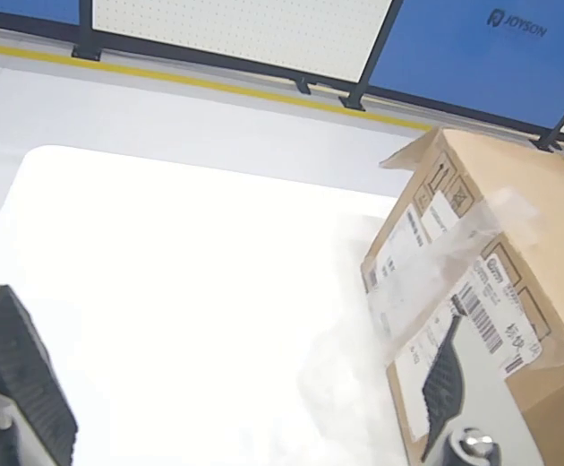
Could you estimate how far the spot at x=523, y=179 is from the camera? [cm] 32.6 centimeters
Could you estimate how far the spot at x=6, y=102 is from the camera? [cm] 166.9 centimeters
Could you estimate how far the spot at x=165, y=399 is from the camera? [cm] 28.7 centimeters
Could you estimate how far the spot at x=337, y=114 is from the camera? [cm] 250.2 centimeters
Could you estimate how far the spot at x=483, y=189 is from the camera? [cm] 29.5 centimeters
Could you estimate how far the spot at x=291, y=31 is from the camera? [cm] 235.6 centimeters
